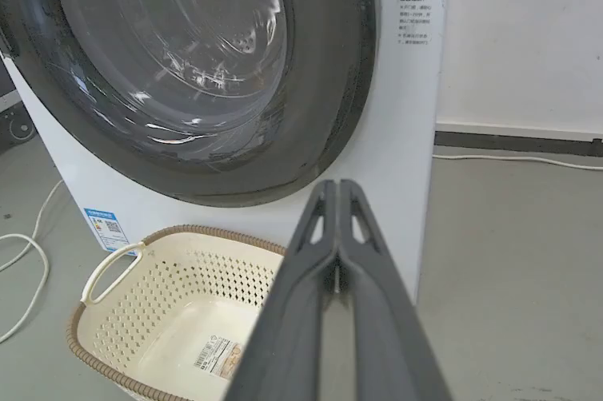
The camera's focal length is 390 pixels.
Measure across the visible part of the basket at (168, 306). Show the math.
Actual span ≈ 26.0 cm
Opposite edges: (130, 396), (203, 226)
Span in pixels = √((203 - 130)² + (396 - 226)²) = 185 px
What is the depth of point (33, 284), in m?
0.760
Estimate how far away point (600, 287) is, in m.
0.664
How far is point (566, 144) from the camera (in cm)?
95.1
